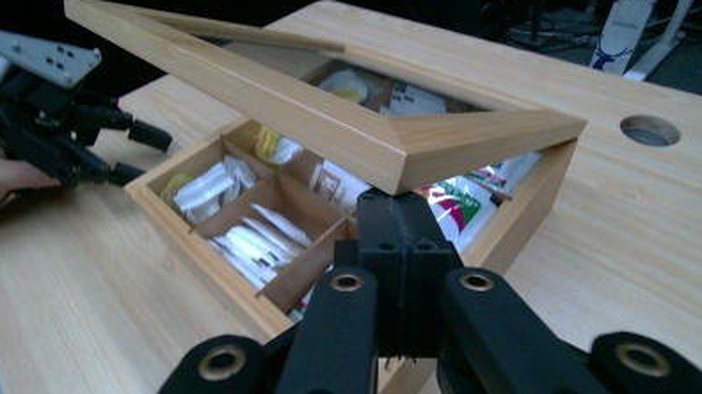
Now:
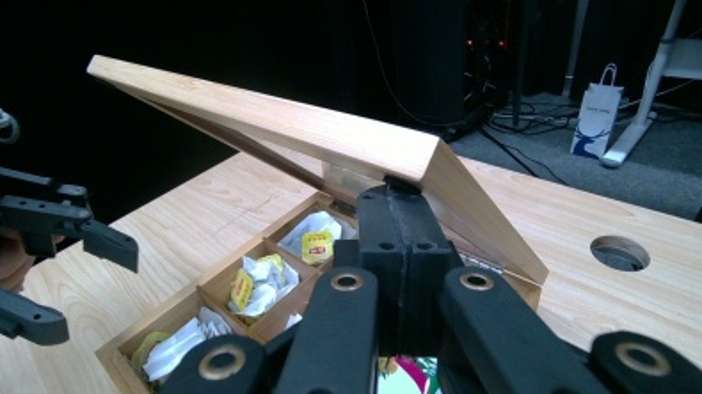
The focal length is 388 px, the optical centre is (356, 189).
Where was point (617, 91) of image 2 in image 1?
[649, 3]
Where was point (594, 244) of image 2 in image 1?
[623, 123]
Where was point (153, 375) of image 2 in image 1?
[184, 206]
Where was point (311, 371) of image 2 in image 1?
on the gripper
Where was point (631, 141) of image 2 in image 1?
[653, 62]
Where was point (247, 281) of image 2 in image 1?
[271, 134]
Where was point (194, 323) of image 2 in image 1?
[220, 167]
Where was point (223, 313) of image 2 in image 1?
[248, 159]
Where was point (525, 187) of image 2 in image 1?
[554, 70]
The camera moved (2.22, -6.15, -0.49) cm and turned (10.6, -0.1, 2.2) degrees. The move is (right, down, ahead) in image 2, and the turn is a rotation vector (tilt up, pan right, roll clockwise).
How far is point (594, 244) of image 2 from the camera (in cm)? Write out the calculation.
Same point in image 1: (623, 123)
Lens distortion: small
Without the rotation = (623, 123) rotated by (-10.6, 0.1, -2.2) degrees = (618, 185)
Parallax in y = 185 - 244 = -59 px
Pixels from centre = 185 - 189 = -4 px
Depth = (focal length * move down - pixels from centre * move ahead) / parallax = (388 * (-6.15) - (-4) * (-0.49)) / (-59) = (-2386.2 - 1.96) / (-59) = -2388.16 / (-59) = 40.5 cm
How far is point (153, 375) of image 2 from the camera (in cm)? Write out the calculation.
Same point in image 1: (184, 206)
Lens distortion: small
Without the rotation = (184, 206) rotated by (-10.6, 0.1, -2.2) degrees = (182, 286)
Parallax in y = 286 - 375 = -89 px
Pixels from centre = 286 - 189 = 97 px
Depth = (focal length * move down - pixels from centre * move ahead) / parallax = (388 * (-6.15) - 97 * (-0.49)) / (-89) = (-2386.2 - (-47.53)) / (-89) = -2338.67 / (-89) = 26.3 cm
